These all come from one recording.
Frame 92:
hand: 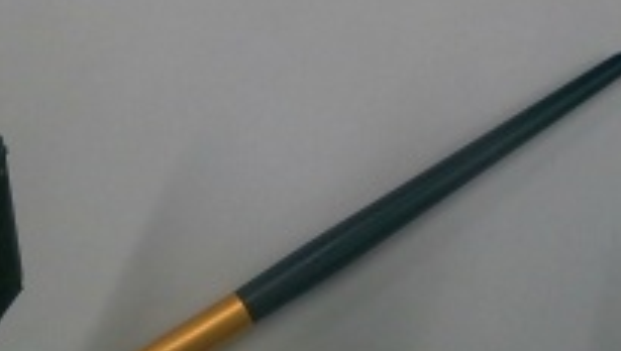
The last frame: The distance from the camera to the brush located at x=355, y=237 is 13.7 centimetres.
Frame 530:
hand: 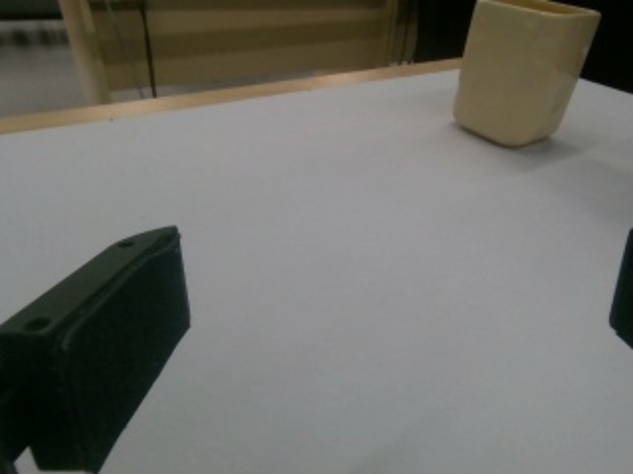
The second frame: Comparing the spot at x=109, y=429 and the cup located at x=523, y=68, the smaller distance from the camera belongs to the spot at x=109, y=429.
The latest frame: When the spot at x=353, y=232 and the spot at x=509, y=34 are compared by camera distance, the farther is the spot at x=509, y=34.
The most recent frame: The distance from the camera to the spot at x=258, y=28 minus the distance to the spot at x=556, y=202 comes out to 129.2 centimetres.
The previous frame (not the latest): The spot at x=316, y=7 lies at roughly 16.0 centimetres from the camera.
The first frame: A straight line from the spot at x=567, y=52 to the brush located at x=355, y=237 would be 7.2 centimetres long.
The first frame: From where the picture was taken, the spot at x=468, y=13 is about 16.3 centimetres away.
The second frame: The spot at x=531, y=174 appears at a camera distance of 33.3 centimetres.
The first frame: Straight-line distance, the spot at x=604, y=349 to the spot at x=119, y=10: 13.1 centimetres.
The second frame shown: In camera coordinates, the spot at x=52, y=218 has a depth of 25.9 centimetres.
